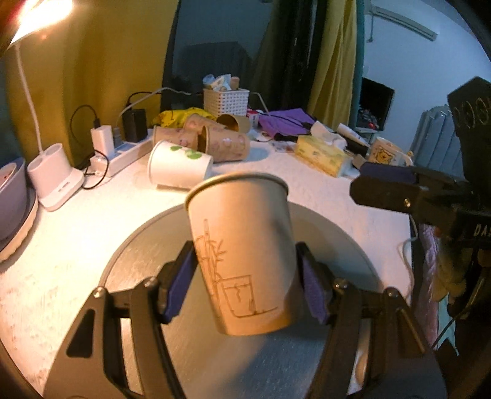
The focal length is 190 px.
Jaw opening for the tan paper cup? 53 millimetres
Which of the two, the round grey plate or the tan paper cup, is further from the camera? The round grey plate
Estimate depth: the tissue pack. 354 millimetres
